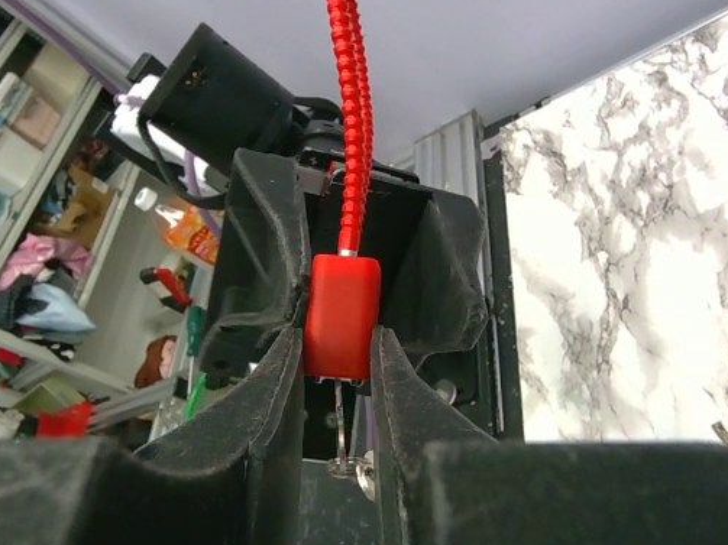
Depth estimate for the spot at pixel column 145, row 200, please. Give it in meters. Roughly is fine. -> 0.81 m
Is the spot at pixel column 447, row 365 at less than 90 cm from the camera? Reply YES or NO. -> YES
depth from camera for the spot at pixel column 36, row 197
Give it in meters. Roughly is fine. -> 2.05 m
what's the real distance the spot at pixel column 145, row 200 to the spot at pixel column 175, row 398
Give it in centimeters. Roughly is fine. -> 30 cm
